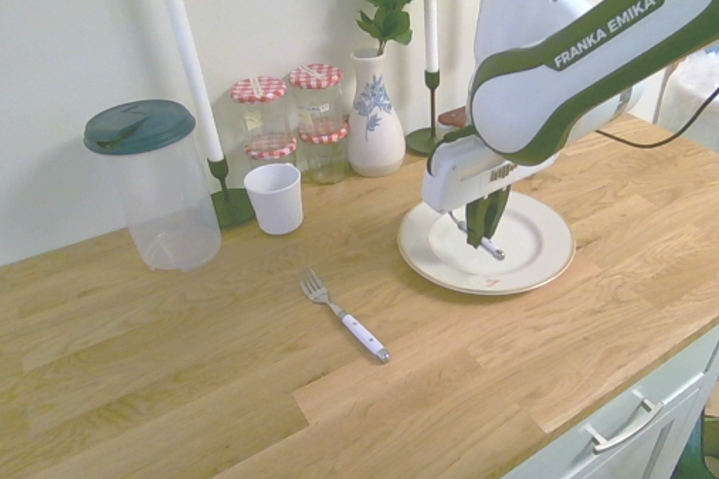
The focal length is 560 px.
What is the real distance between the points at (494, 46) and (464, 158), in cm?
11.9
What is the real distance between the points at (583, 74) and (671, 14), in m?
0.07
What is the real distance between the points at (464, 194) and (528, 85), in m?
0.22
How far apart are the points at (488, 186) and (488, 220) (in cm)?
7.0
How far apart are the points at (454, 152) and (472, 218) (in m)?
0.14
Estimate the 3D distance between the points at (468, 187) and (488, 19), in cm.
18.3
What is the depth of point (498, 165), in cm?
64.5
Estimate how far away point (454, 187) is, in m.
0.62
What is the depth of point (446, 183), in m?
0.60
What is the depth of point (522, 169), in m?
0.68
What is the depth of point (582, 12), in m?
0.50
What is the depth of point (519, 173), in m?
0.68
